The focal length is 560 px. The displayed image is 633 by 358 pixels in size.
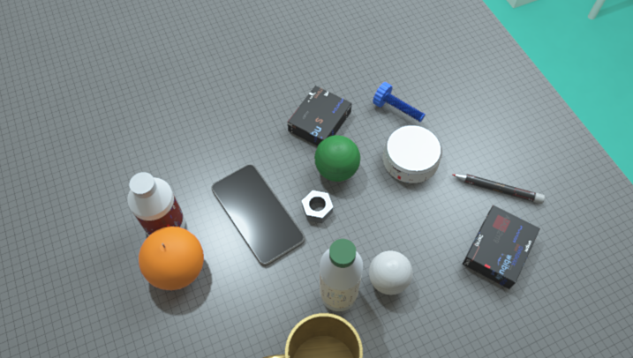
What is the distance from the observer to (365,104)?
89.8 cm

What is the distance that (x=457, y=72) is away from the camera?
930 mm

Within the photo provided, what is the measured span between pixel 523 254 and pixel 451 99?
287 mm

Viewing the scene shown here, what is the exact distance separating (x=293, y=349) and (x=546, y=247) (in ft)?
1.242

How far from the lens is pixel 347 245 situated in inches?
24.44

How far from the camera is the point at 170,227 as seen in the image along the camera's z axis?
72.5 centimetres

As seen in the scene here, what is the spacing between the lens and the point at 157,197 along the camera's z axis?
0.706 metres

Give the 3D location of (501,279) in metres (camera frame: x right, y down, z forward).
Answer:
(0.244, 0.134, 0.737)

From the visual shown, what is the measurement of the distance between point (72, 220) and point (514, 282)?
24.11 inches

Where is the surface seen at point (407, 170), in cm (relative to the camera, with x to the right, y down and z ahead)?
(13.0, -1.2, 79.9)

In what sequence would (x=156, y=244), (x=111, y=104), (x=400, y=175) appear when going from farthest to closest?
1. (x=111, y=104)
2. (x=400, y=175)
3. (x=156, y=244)

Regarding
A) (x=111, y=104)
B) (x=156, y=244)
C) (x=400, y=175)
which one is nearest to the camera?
(x=156, y=244)

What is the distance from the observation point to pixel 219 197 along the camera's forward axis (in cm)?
80.8

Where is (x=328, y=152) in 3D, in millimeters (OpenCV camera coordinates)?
(17, -37, 780)

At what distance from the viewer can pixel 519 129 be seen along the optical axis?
87.4 cm

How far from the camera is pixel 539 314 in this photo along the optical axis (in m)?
0.730

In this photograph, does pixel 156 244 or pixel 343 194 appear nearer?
pixel 156 244

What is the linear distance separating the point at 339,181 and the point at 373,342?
229 millimetres

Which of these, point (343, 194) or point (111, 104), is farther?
point (111, 104)

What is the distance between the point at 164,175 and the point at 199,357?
0.276 metres

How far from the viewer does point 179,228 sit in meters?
0.727

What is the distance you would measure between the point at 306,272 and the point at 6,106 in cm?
55.4
